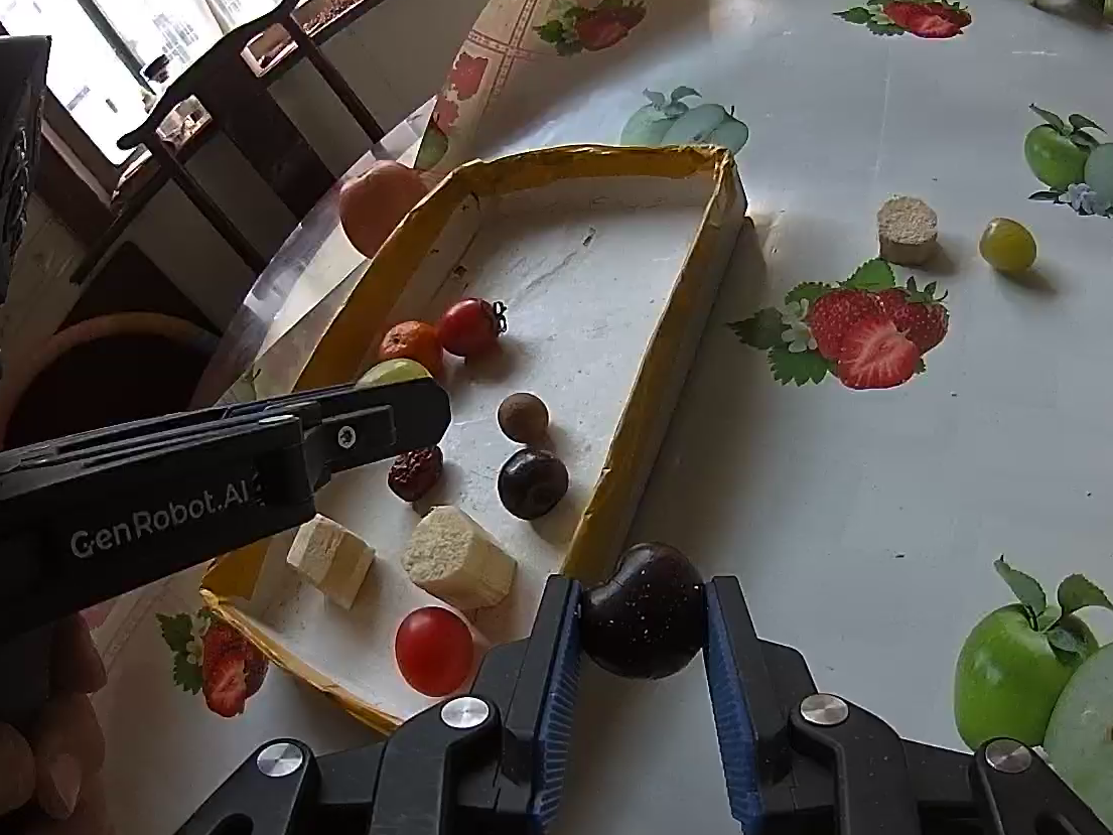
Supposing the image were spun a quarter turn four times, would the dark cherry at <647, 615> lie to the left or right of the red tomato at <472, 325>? Right
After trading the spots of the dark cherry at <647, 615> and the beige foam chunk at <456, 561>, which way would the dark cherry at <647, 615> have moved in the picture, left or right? Left
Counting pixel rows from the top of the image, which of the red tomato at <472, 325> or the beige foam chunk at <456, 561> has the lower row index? The red tomato
